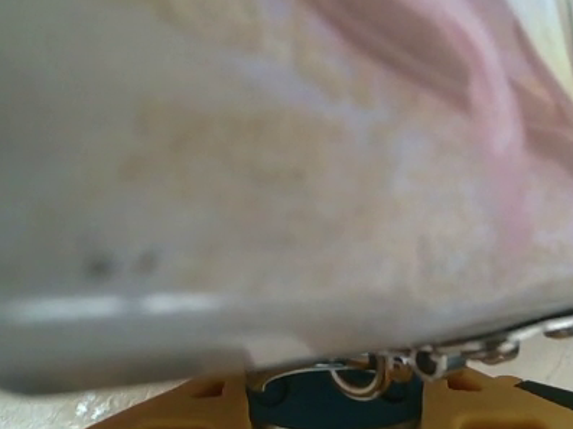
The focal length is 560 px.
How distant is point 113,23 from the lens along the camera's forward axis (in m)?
0.031

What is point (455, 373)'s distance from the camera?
0.085 meters

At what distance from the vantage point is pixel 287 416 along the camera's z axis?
0.249 ft

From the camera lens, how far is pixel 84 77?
0.030 meters

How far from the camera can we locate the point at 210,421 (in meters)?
0.075

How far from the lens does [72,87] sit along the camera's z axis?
30 mm

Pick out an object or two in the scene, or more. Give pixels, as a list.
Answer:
- pink tin [306, 55]
- padlock [331, 410]

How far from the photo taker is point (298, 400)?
7.6 cm
